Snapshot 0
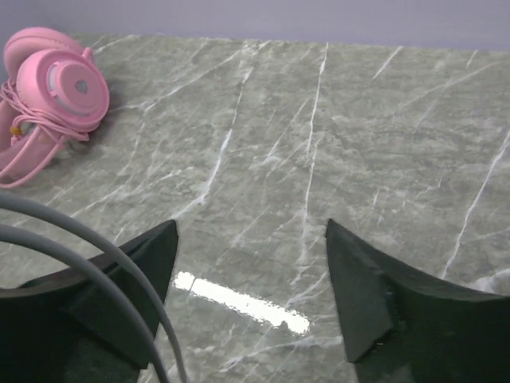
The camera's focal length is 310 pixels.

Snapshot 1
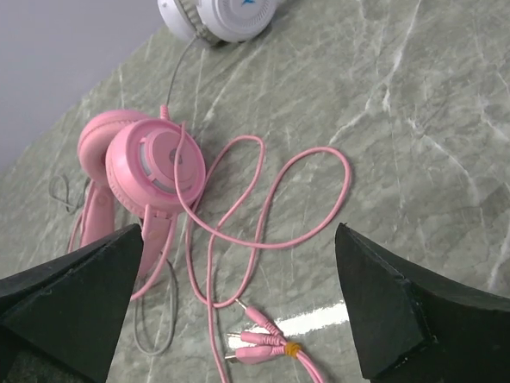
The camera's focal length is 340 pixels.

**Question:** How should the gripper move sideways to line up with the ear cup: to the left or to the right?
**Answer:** Left.

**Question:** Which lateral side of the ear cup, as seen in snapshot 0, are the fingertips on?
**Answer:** Right.

